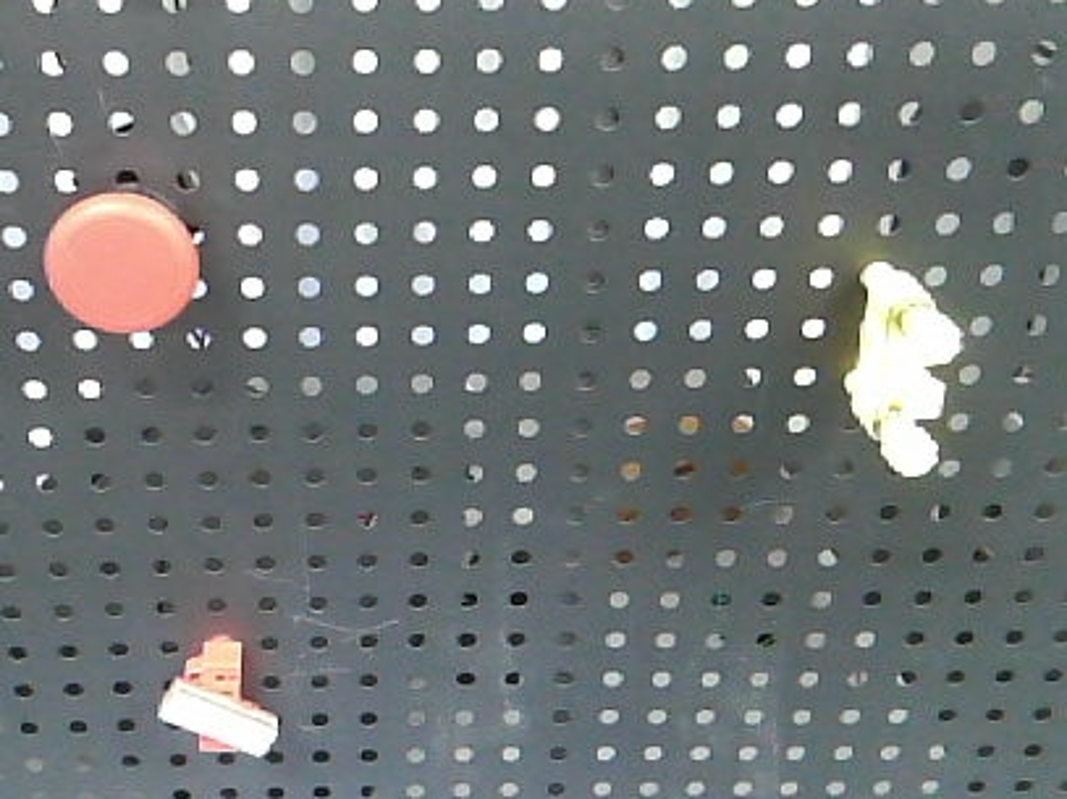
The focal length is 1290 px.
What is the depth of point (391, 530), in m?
0.394
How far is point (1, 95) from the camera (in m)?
0.330
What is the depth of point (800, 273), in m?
0.359
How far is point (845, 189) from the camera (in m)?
0.350
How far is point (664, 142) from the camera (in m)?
0.340
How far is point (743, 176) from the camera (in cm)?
34.4
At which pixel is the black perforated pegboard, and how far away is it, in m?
(499, 344), 0.366 m
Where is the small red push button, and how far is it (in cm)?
(119, 263), 32.6 cm
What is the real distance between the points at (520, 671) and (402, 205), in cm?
16.5
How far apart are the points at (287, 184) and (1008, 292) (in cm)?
20.5
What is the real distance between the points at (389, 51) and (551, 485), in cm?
14.1
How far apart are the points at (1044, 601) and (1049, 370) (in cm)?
8.3
